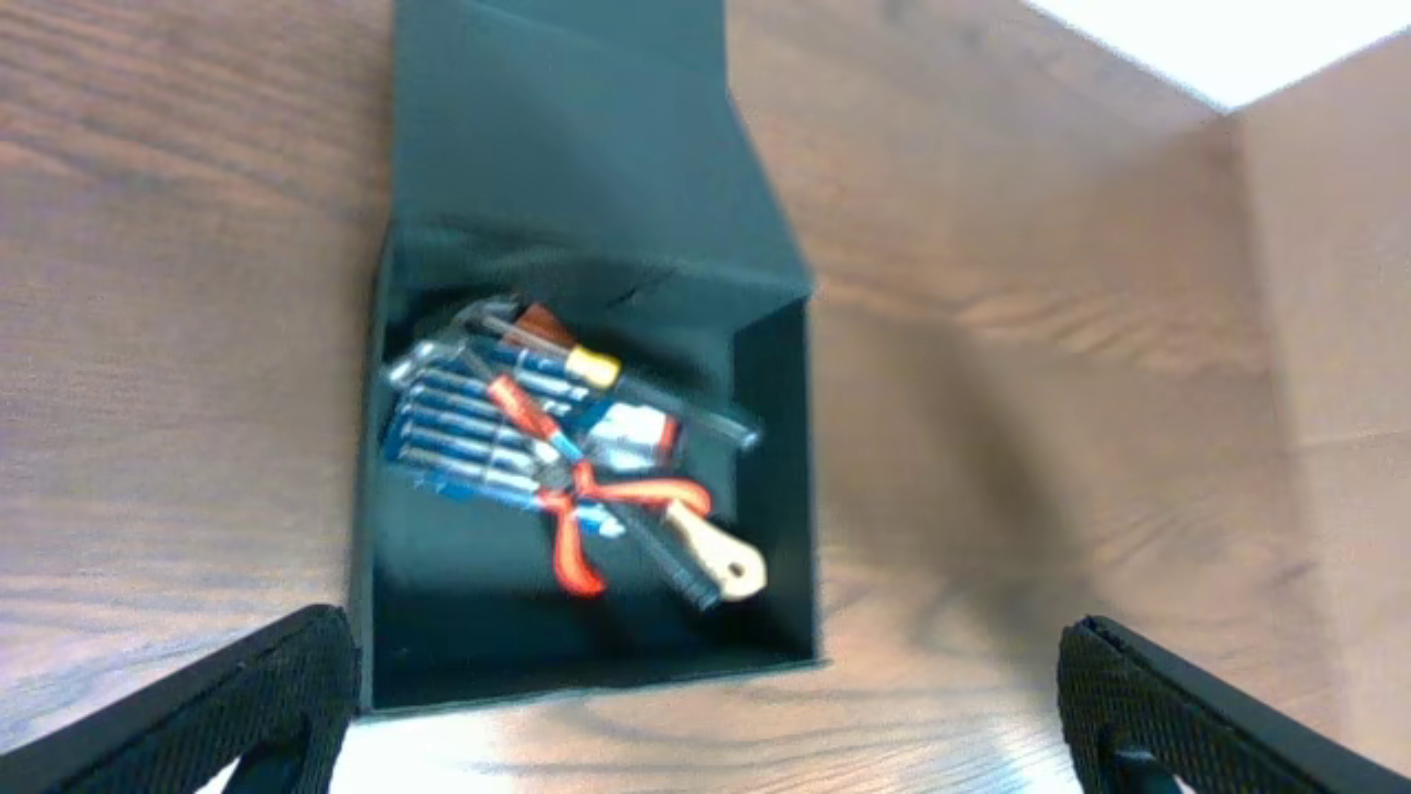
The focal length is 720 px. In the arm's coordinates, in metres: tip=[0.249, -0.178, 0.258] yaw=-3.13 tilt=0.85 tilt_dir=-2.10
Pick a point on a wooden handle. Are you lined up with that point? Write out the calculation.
Wooden handle: at (733, 561)
Going straight down, the gripper lands at: (407, 595)
Error right in the picture ≈ 0.146 m
Error up in the picture ≈ 0.016 m
Picture right, in the arm's axes = (cos(yaw), sin(yaw)) = (cos(-3.13), sin(-3.13)) = (-1.000, -0.012)
Picture up, in the arm's axes = (-sin(yaw), cos(yaw)) = (0.012, -1.000)
Move = error right × picture right + error up × picture up = 0.146 × (-1.000, -0.012) + 0.016 × (0.012, -1.000) = (-0.146, -0.018) m
Goal = tip + move = (0.249, -0.178) + (-0.146, -0.018) = (0.103, -0.196) m
Length of the move = √((-0.146)² + (-0.018)²) = 0.147 m
Lined up (within 0.02 m)? 0.147 ≥ 0.02, so no
